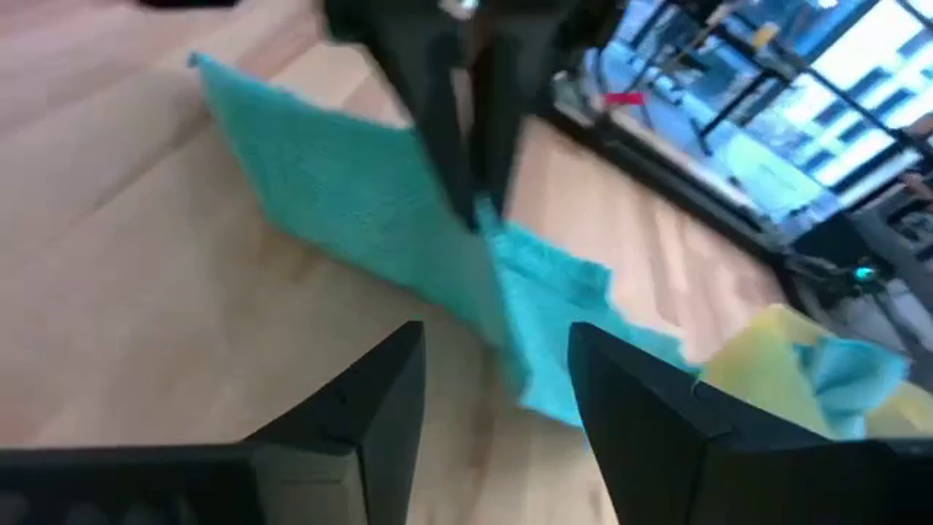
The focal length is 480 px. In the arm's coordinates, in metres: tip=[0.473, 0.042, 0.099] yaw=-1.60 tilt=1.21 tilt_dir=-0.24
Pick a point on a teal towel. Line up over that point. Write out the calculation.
Teal towel: pixel (853, 371)
Going straight down, the gripper lands at: (352, 494)
Offset right in the picture: about 0.317 m
Offset up in the picture: about 0.112 m
Picture right, in the arm's axes = (cos(yaw), sin(yaw)) = (cos(-1.60), sin(-1.60)) = (-0.029, -1.000)
Picture up, in the arm's axes = (-sin(yaw), cos(yaw)) = (1.000, -0.029)
Move = offset right * picture right + offset up * picture up = 0.317 * (-0.029, -1.000) + 0.112 * (1.000, -0.029) = (0.103, -0.320) m
New position = tip + move = (0.473, 0.042) + (0.103, -0.320) = (0.576, -0.278) m
Length of the move = sqrt(0.103^2 + (-0.320)^2) = 0.336 m
Lined up before moving (within 0.02 m)? 0.336 >= 0.02, so no
